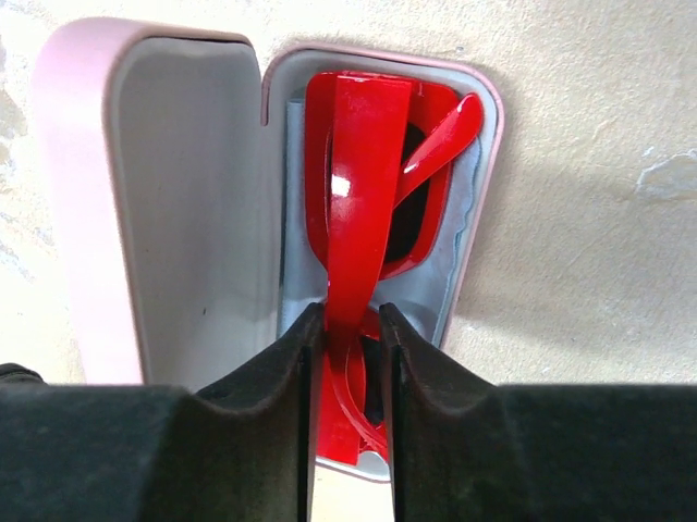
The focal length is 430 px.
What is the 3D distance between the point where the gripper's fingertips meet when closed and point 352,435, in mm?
47

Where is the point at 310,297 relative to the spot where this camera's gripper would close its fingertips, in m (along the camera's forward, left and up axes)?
(0.009, 0.015, 0.004)

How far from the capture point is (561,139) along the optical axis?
0.402 feet

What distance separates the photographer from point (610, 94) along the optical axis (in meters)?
0.115

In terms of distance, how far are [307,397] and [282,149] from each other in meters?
0.077

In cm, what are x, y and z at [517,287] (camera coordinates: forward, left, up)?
(14.4, -5.5, -0.7)

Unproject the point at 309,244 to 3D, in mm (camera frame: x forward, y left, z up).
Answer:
(145, 16, 8)

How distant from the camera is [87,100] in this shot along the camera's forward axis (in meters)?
0.061

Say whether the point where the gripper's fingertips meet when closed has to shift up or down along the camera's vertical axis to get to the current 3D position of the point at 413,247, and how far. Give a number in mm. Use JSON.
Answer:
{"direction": "up", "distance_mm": 22}

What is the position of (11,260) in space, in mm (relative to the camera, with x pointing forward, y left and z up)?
(203, 166, 3)

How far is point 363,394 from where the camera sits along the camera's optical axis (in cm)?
15.0

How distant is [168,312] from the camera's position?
8.9 cm

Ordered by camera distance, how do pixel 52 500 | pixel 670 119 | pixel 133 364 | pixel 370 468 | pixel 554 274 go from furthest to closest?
pixel 370 468 > pixel 554 274 > pixel 670 119 > pixel 133 364 > pixel 52 500

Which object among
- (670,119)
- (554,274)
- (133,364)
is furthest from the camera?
(554,274)

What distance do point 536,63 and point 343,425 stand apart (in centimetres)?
13.2

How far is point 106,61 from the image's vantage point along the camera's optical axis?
0.202 ft

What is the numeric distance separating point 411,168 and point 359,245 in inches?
1.01

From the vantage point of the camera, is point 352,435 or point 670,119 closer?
point 670,119

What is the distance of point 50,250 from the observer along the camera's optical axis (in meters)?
0.193

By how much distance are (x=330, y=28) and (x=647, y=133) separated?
9.5 cm

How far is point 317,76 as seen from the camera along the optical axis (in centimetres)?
12.0

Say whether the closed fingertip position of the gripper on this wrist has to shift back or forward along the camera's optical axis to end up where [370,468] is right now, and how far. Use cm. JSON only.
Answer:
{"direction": "forward", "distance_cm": 4.4}

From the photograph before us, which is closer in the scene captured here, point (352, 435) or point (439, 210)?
point (439, 210)

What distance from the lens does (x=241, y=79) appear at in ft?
0.344

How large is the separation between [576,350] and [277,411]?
122 mm

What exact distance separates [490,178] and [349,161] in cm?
4.7
